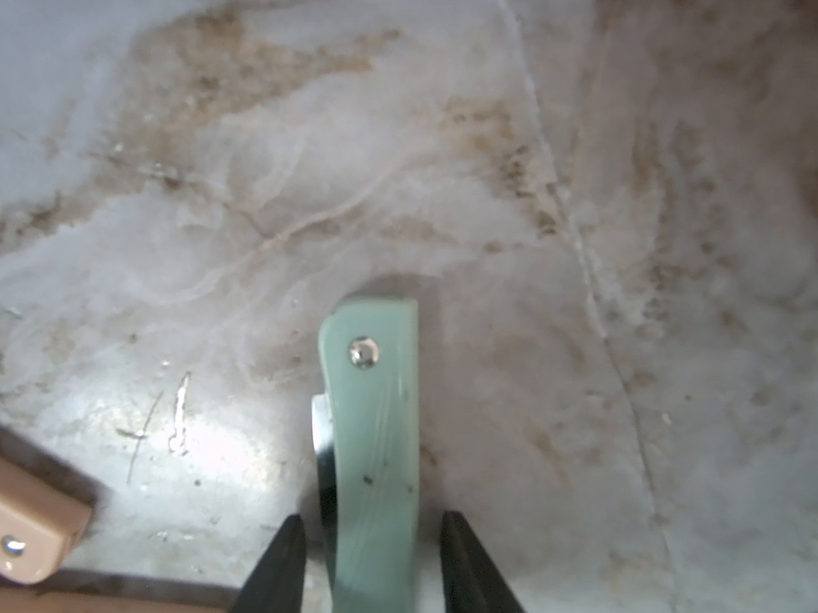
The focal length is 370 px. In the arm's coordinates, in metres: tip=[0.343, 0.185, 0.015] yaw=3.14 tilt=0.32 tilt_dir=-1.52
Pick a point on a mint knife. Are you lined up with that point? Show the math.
Mint knife: at (372, 452)
Where the gripper would land: (376, 534)
Offset right in the image: about -0.001 m
Offset up in the image: about 0.025 m
Image right, in the arm's axes = (cos(yaw), sin(yaw)) = (cos(3.14), sin(3.14)) = (-1.000, 0.002)
Image up, in the arm's axes = (-sin(yaw), cos(yaw)) = (-0.002, -1.000)
Move = offset right * image right + offset up * image up = -0.001 * (-1.000, 0.002) + 0.025 * (-0.002, -1.000) = (0.001, -0.025) m
Target = tip + move = (0.343, 0.185) + (0.001, -0.025) = (0.344, 0.160) m
Length of the move = sqrt(0.001^2 + (-0.025)^2) = 0.025 m
Lined up (within 0.02 m)? 0.025 >= 0.02, so no
